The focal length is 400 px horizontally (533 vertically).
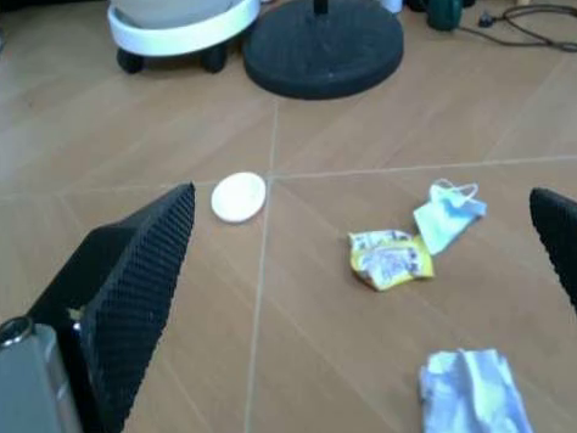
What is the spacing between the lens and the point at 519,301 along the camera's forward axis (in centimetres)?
51.9

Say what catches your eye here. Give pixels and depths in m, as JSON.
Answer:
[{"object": "white disc", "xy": [239, 195], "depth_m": 0.687}, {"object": "yellow crumpled wrapper", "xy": [391, 259], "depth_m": 0.564}, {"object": "white wad", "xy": [476, 401], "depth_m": 0.364}, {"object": "pale folded scrap", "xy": [451, 215], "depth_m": 0.581}]

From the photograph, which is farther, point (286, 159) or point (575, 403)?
point (286, 159)

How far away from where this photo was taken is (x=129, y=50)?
0.961m

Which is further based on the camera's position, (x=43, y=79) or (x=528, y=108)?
(x=43, y=79)

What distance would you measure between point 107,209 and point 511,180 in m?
0.724

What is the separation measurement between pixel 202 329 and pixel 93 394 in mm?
500

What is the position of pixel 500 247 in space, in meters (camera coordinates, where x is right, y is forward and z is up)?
(0.327, 0.576, -0.036)

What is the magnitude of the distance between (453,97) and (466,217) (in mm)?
323

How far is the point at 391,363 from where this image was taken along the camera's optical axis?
49.3cm

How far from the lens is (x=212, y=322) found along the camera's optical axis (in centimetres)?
56.1

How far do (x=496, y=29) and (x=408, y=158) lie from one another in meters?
0.523

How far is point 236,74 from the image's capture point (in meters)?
0.982

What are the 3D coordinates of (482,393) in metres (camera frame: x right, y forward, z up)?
(0.184, 0.360, -0.125)

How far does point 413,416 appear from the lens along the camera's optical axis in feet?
1.483

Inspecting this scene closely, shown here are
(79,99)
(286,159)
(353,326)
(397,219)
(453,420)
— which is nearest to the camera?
(453,420)

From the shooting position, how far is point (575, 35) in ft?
3.064

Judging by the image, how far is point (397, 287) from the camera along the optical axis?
0.558 metres
